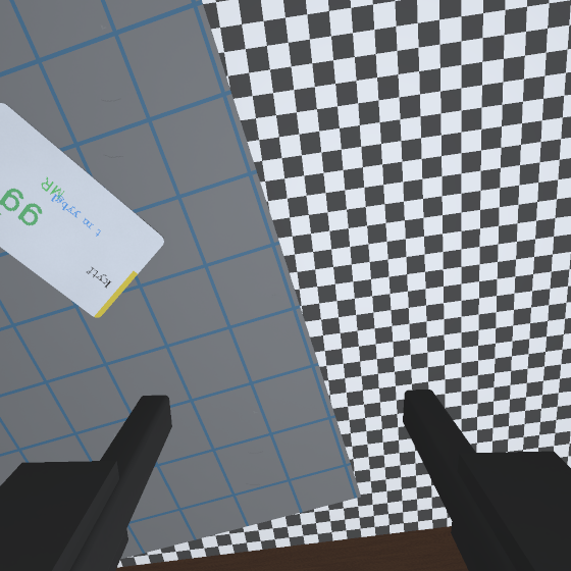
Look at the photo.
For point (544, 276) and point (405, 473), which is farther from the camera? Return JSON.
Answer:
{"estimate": "point (405, 473)"}
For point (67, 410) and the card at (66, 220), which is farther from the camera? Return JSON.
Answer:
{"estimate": "point (67, 410)"}
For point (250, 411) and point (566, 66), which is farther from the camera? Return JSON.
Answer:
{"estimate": "point (250, 411)"}
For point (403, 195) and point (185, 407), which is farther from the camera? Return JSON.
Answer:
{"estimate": "point (185, 407)"}
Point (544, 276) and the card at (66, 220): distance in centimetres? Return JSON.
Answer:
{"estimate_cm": 22.7}
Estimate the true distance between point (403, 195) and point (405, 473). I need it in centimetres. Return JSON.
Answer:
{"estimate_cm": 15.8}
